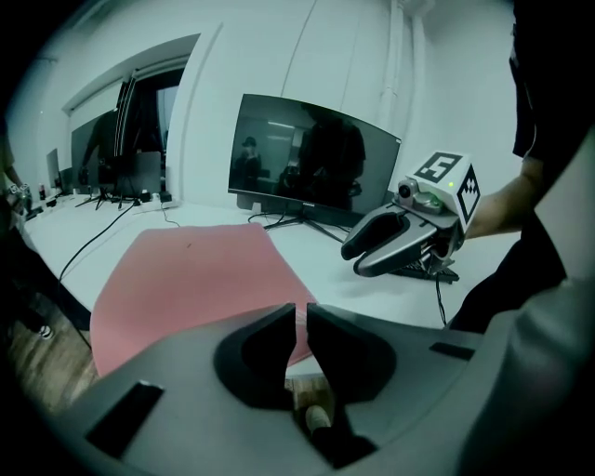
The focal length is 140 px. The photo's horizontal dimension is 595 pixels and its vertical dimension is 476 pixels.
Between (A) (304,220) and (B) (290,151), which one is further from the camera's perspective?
(A) (304,220)

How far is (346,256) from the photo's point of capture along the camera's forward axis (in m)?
0.191

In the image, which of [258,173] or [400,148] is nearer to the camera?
[258,173]

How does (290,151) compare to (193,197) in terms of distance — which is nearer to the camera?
(290,151)

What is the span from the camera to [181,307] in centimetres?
17.2

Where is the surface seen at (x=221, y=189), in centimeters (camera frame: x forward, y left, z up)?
(65.1, 40.0, 24.8)

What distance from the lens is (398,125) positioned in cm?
57.3

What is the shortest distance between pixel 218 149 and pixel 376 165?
28.50 inches

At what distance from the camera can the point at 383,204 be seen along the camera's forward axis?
54.9 cm

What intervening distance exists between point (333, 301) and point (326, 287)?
3.9 cm

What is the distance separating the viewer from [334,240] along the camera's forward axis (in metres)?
0.547

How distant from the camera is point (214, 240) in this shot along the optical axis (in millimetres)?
361

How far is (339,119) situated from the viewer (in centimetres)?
40.5

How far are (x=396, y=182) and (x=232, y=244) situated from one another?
869 mm

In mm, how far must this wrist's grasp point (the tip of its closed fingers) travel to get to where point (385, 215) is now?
160

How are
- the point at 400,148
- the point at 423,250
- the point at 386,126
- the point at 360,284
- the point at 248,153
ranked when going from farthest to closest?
the point at 400,148
the point at 386,126
the point at 248,153
the point at 360,284
the point at 423,250

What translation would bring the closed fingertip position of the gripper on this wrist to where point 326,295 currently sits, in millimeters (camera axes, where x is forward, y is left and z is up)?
(170, -50, -69)

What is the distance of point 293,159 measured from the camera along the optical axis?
1.505 ft

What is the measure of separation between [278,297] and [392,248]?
20.4 cm

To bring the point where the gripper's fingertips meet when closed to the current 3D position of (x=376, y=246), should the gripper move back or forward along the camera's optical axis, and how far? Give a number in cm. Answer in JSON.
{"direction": "forward", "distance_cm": 4.1}

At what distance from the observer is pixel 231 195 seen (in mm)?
671

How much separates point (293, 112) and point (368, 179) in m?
0.376

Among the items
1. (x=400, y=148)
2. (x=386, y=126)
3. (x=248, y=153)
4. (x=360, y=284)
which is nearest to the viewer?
(x=360, y=284)

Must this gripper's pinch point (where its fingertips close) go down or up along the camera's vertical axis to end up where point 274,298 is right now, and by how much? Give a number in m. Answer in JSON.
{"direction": "down", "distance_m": 0.060}

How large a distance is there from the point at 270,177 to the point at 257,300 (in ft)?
1.359

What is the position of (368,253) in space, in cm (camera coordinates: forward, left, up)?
(15.2, -8.0, -1.9)

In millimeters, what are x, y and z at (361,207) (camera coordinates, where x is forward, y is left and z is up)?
(550, -258, 122)
